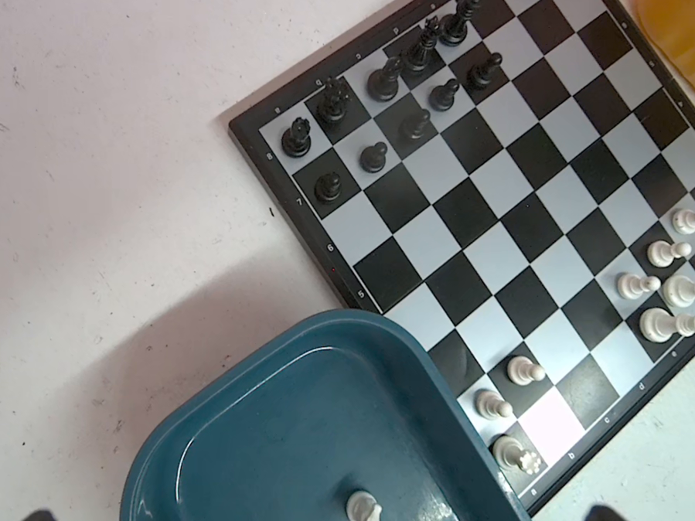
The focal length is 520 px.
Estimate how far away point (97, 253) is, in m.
0.308
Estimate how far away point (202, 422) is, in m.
0.294
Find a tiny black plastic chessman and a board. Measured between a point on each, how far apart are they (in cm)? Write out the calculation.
Tiny black plastic chessman: at (457, 22), depth: about 32.9 cm
Board: at (482, 242), depth: about 32.7 cm
Difference in the image plane: about 13.1 cm
Depth difference = 32.9 - 32.7 = 0.2 cm
Total distance = sqrt(difference in the image plane^2 + depth difference^2) = sqrt(13.1^2 + 0.2^2) = 13.1 cm
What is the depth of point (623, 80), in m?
0.360
